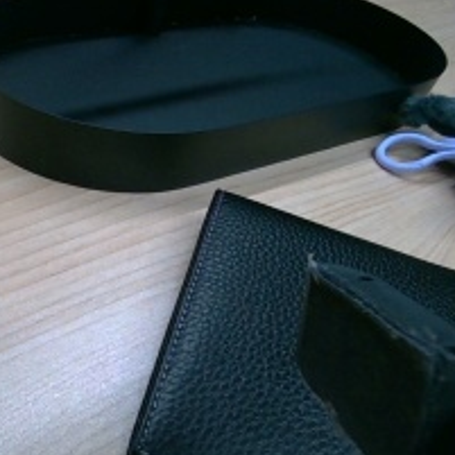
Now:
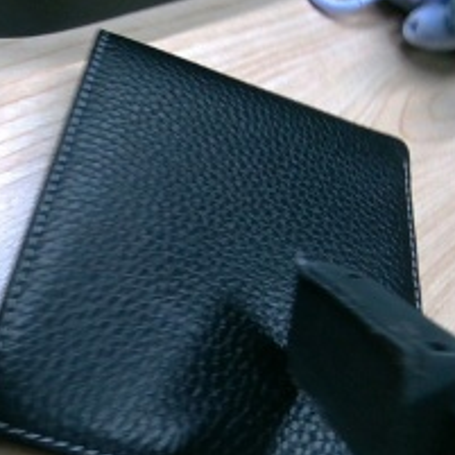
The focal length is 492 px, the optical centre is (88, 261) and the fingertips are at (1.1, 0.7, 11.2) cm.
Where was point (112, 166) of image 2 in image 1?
[231, 284]
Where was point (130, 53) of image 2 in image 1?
[240, 205]
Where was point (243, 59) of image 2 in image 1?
[325, 209]
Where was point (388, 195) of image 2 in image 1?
out of view
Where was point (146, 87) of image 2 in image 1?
[253, 229]
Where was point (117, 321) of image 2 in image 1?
[240, 395]
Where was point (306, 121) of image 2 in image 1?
[382, 257]
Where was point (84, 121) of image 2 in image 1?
[209, 252]
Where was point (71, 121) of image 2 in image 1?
[199, 251]
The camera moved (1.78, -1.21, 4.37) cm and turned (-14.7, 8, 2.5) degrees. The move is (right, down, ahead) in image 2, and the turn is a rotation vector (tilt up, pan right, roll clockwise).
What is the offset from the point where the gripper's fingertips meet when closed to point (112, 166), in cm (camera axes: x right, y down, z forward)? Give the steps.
Match in image 1: (231, 284)
Lens distortion: small
Without the rotation = (231, 284) rotated by (14.7, -8, -2.5) degrees = (159, 152)
Disparity in x = 159 − 112 = 47 px
Pixels from centre = 159 − 88 = 71 px
Depth = (focal length × move right − pixels from centre × move ahead) ÷ disparity = (492 × 1.78 − 71 × 4.37) ÷ 47 = (875.76 − 310.27) ÷ 47 = 565.49 ÷ 47 = 12.0 cm
Right of the camera = (x − centre x) × depth ÷ focal length = (112 − 88) × 12.0 ÷ 492 = 0.6 cm
Down from the camera = (y − centre y) × depth ÷ focal length = (166 − 261) × 12.0 ÷ 492 = -2.3 cm
Offset = (right, down, depth) − fingertips = (0.6, -2.3, 12.0) − (1.1, 0.7, 11.2) = (-0.5, -3.0, 0.8) cm
Is that point where the fingertips would close? no
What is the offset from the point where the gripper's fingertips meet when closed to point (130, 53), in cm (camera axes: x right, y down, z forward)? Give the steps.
Match in image 1: (240, 205)
Lens distortion: small
Without the rotation = (240, 205) rotated by (14.7, -8, -2.5) degrees = (169, 69)
Disparity in x = 169 − 130 = 39 px
Pixels from centre = 169 − 88 = 81 px
Depth = (focal length × move right − pixels from centre × move ahead) ÷ disparity = (492 × 1.78 − 81 × 4.37) ÷ 39 = (875.76 − 353.97) ÷ 39 = 521.79 ÷ 39 = 13.4 cm
Right of the camera = (x − centre x) × depth ÷ focal length = (130 − 88) × 13.4 ÷ 492 = 1.1 cm
Down from the camera = (y − centre y) × depth ÷ focal length = (53 − 261) × 13.4 ÷ 492 = -5.7 cm
Offset = (right, down, depth) − fingertips = (1.1, -5.7, 13.4) − (1.1, 0.7, 11.2) = (0.0, -6.4, 2.2) cm
Is that point where the fingertips would close? no
